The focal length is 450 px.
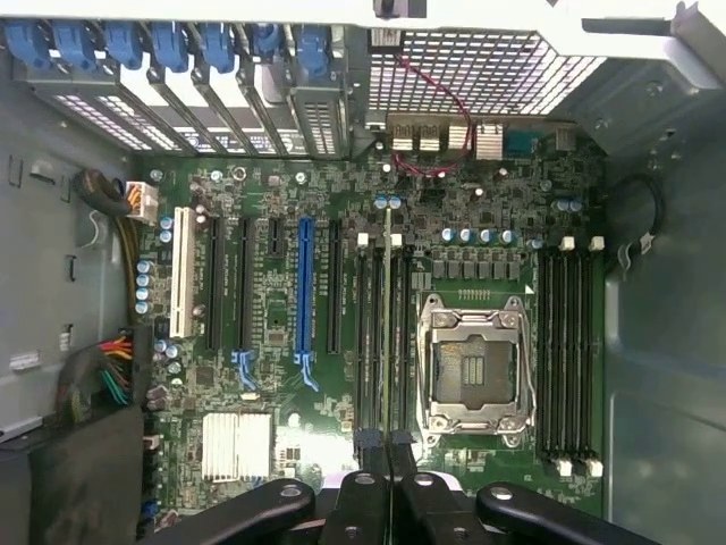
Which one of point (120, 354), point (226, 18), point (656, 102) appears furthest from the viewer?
point (120, 354)

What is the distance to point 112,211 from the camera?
25.5 centimetres

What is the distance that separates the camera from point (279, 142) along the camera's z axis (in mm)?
276

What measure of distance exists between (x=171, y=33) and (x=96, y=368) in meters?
0.180

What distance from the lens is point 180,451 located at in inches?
11.82

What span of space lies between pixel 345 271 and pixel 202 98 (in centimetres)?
13.9

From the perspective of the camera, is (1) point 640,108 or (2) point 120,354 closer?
(1) point 640,108

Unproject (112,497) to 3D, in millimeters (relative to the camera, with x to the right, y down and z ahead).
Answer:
(-138, 122, 244)

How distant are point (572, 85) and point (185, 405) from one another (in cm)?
30.4

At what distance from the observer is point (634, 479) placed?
27.1 centimetres

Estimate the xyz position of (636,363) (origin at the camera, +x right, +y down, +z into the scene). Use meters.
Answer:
(0.170, 0.053, 0.273)

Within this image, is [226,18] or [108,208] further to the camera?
[108,208]

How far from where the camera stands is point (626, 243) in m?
0.285

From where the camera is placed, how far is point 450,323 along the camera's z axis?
302 millimetres

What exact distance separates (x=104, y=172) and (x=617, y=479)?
0.382 metres

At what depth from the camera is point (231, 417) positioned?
29.4 centimetres

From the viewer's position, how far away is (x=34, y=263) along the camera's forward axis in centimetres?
21.8

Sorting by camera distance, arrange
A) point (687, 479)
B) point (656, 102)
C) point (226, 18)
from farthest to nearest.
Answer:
1. point (687, 479)
2. point (656, 102)
3. point (226, 18)

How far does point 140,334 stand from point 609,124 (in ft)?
1.002

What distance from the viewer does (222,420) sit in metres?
0.293

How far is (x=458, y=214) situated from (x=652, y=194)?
11.4 centimetres

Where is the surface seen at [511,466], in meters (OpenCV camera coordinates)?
(0.101, 0.128, 0.302)

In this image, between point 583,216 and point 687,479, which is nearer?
point 687,479
